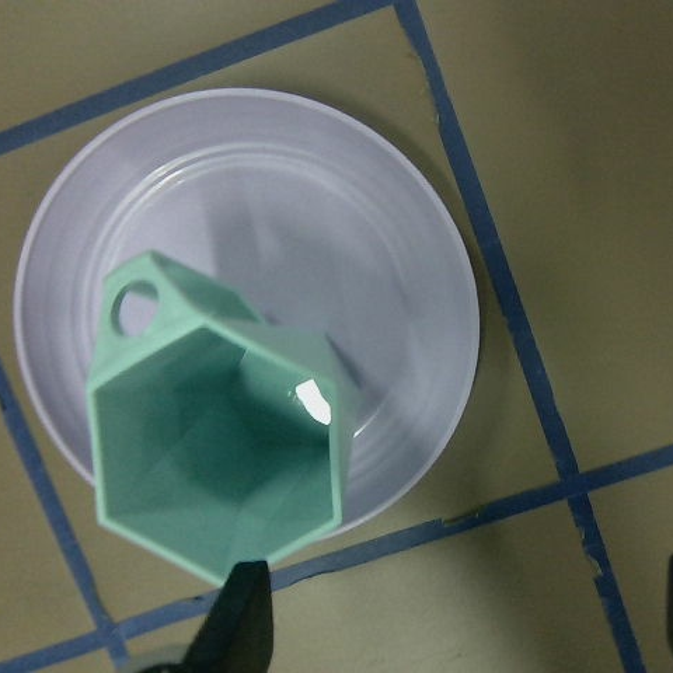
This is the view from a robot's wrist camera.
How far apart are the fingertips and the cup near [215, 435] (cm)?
16 centimetres
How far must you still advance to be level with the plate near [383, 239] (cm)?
14 centimetres
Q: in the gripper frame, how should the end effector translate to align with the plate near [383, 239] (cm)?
left 3 centimetres / up 9 centimetres
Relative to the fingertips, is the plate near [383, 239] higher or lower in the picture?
higher
